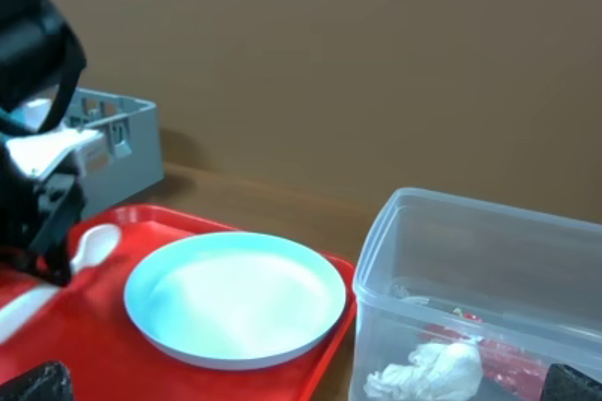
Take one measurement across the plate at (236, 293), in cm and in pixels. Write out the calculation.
True size ≈ 17.8 cm
Opposite edges: (125, 300), (344, 300)
Size in pixels = 344 - 125 = 219 px
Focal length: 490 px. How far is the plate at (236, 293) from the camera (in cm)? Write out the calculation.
Distance from the camera = focal length × true size / size in pixels = 490 × 17.8 / 219 = 39.8 cm
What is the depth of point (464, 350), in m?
0.269
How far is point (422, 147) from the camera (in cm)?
57.8
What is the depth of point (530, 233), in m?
0.398
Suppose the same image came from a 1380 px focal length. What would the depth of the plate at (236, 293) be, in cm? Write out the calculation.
Distance from the camera = focal length × true size / size in pixels = 1380 × 17.8 / 219 = 112.2 cm
